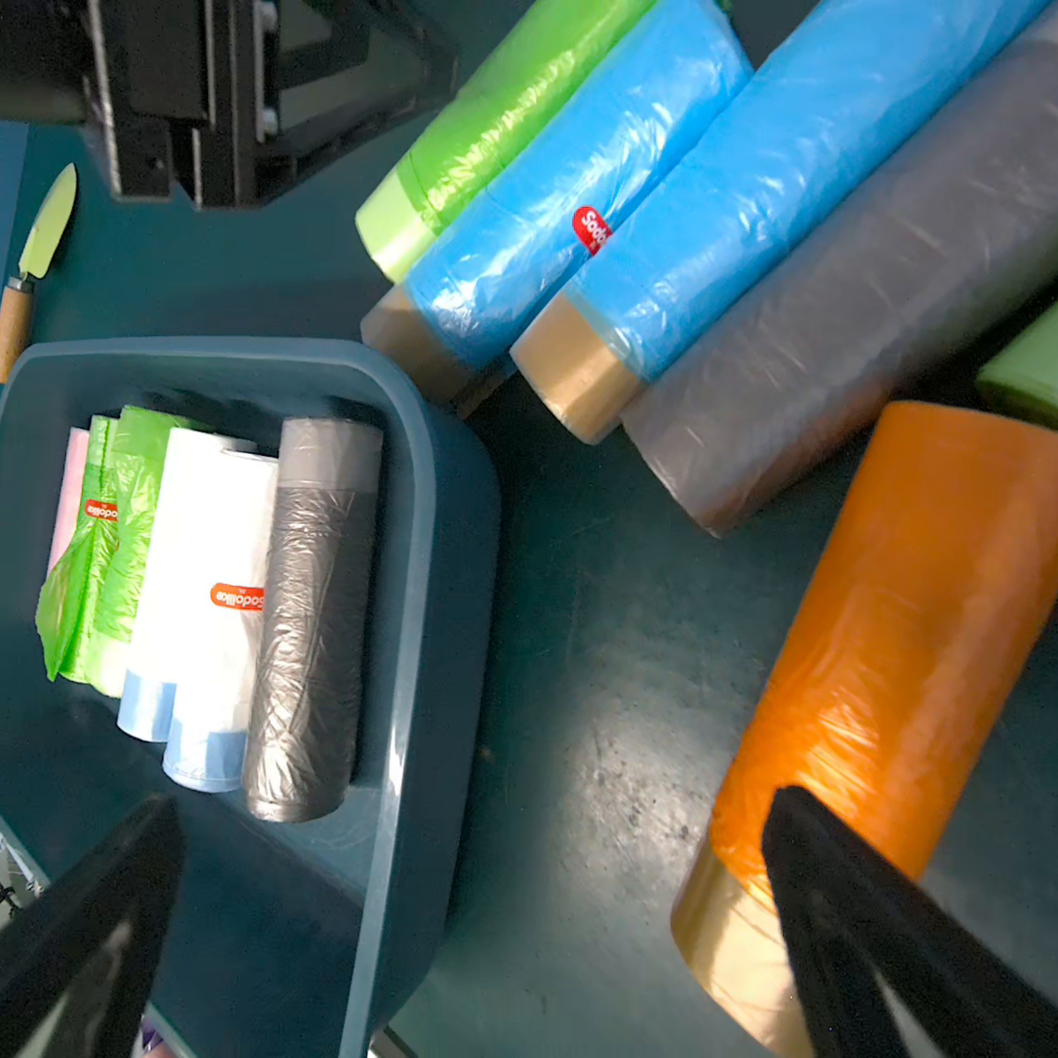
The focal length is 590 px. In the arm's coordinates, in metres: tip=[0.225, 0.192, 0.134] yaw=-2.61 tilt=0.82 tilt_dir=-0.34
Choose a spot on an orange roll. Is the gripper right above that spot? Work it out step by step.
Orange roll: at (903, 642)
Where the gripper would land: (679, 715)
Offset right in the picture ≈ 0.060 m
Offset up in the picture ≈ 0.029 m
Picture right, in the arm's axes = (cos(yaw), sin(yaw)) = (cos(-2.61), sin(-2.61)) = (-0.862, -0.507)
Picture up, in the arm's axes = (-sin(yaw), cos(yaw)) = (0.507, -0.862)
Move = offset right × picture right + offset up × picture up = 0.060 × (-0.862, -0.507) + 0.029 × (0.507, -0.862) = (-0.037, -0.055) m
New position = tip + move = (0.225, 0.192) + (-0.037, -0.055) = (0.188, 0.137) m
Length of the move = √((-0.037)² + (-0.055)²) = 0.066 m
Lined up (within 0.02 m)? 0.066 ≥ 0.02, so no
